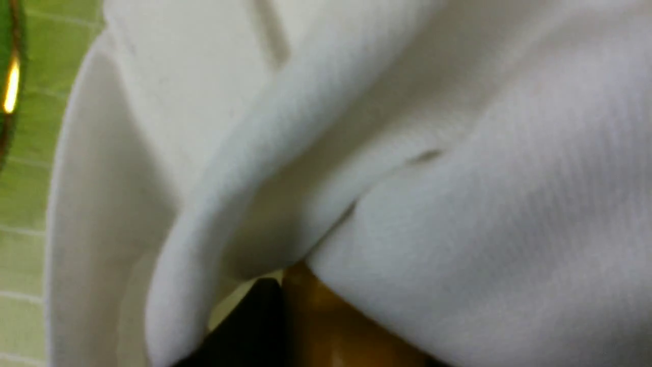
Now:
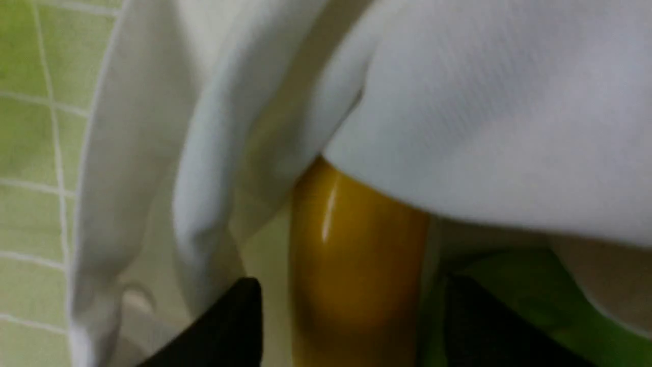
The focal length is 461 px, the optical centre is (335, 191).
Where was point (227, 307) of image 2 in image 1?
on the gripper
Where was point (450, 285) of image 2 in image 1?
on the gripper
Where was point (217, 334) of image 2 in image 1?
on the gripper
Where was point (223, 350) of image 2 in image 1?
on the gripper
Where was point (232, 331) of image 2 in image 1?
on the gripper
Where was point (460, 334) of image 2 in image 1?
on the gripper
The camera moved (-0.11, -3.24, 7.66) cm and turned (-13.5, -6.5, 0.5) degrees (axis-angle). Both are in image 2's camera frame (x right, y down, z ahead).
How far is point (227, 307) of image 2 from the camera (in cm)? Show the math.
Match in image 1: it moves with the camera, so can't triangulate
Depth ~ 9.8 cm
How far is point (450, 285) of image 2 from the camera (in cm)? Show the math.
Match in image 1: it moves with the camera, so can't triangulate
Depth ~ 10.9 cm
